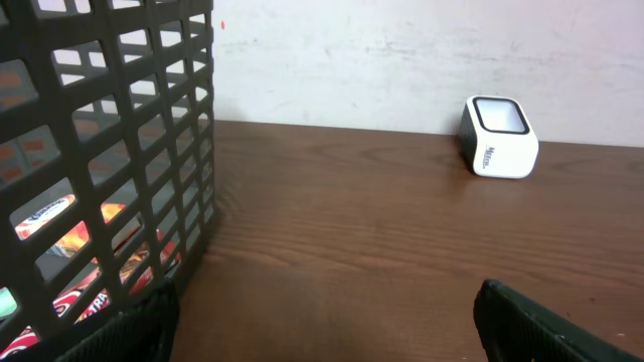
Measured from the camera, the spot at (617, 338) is 10.7 in away.
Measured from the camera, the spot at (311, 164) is 19.2 in away.
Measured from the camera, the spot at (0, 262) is 4.3 in away.
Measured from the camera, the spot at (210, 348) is 9.6 in away.
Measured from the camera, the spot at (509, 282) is 12.4 in away.
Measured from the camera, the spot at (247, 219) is 14.8 in away.
